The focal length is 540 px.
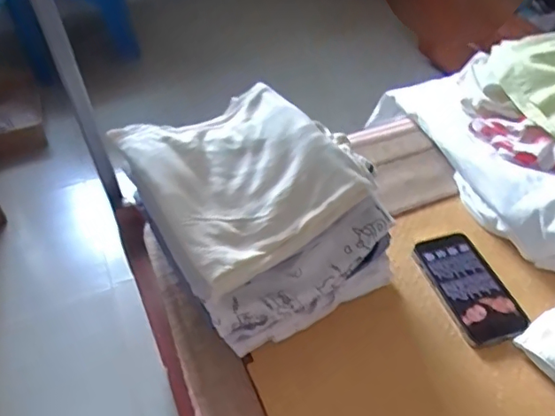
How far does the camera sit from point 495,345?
0.584 meters

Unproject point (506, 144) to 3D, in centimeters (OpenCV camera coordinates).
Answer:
(28.9, -8.0, 69.7)

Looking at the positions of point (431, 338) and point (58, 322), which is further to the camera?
point (58, 322)

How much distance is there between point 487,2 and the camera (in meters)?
1.506

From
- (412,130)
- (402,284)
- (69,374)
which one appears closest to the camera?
(402,284)

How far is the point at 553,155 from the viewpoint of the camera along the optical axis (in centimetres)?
65.6

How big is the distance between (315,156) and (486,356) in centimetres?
27.7

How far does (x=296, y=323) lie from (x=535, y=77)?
432 millimetres

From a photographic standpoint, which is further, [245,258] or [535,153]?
[535,153]

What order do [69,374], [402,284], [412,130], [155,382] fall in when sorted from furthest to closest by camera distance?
[69,374]
[155,382]
[412,130]
[402,284]

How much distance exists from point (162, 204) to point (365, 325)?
0.260 metres

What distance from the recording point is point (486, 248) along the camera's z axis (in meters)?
0.674

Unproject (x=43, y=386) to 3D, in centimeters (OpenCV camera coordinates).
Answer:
(-53.8, 41.1, 122.9)

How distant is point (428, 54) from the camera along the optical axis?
1.751 m

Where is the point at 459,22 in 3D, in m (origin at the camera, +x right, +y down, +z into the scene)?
(0.529, -0.539, 1.599)

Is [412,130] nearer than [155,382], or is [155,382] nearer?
[412,130]

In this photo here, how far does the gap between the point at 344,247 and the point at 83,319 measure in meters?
0.882

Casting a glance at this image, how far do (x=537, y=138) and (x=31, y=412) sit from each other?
1154 mm

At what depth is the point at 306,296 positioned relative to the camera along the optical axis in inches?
22.15

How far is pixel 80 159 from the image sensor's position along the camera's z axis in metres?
1.556

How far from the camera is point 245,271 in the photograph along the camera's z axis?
0.526 meters

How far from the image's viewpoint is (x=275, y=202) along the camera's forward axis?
562mm

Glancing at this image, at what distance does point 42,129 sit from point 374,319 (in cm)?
137.2
